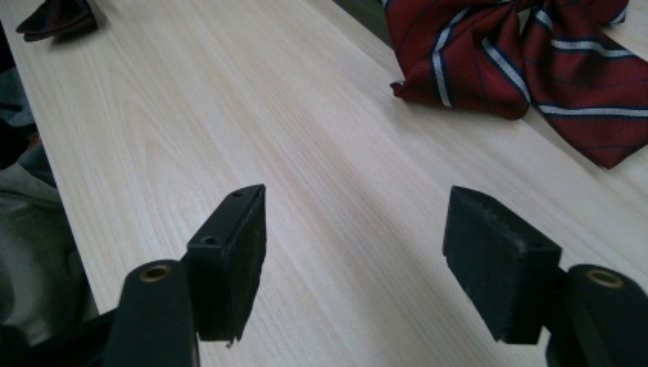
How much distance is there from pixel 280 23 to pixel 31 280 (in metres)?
0.255

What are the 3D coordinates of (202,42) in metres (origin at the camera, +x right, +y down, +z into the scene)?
(-0.089, -0.104, 0.244)

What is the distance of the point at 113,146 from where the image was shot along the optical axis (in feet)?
0.748

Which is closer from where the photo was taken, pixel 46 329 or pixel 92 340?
pixel 92 340

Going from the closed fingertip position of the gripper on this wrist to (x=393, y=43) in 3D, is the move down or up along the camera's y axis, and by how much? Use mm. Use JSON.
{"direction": "up", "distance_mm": 75}

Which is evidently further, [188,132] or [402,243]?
[188,132]

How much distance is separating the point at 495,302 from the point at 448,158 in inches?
4.43

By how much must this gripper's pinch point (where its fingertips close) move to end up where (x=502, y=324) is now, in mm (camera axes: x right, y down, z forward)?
(30, 25, -40)

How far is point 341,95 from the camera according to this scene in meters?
0.202

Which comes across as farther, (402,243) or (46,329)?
(46,329)

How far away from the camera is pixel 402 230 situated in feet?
0.553

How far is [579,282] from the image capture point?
61mm

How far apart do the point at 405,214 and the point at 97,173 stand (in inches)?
8.00

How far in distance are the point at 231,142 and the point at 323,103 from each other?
2.45 inches

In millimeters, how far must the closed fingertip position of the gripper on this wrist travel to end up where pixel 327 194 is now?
71

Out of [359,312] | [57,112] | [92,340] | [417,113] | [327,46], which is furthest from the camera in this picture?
[57,112]

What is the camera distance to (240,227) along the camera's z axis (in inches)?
3.12

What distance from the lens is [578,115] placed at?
15.8 cm

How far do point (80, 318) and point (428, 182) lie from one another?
0.911ft

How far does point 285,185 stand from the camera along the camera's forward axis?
0.624ft

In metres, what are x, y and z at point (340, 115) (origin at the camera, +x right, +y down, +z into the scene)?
(0.010, -0.040, 0.198)

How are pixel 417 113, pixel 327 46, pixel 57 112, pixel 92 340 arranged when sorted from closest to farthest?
1. pixel 92 340
2. pixel 417 113
3. pixel 327 46
4. pixel 57 112

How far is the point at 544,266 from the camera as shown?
0.212ft

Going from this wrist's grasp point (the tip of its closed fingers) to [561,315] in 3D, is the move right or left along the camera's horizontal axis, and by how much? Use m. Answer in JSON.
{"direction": "right", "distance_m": 0.036}

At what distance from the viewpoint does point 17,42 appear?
0.956 ft

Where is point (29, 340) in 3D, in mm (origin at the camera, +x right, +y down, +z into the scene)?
(-200, 107, 225)

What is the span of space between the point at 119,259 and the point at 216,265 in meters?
0.164
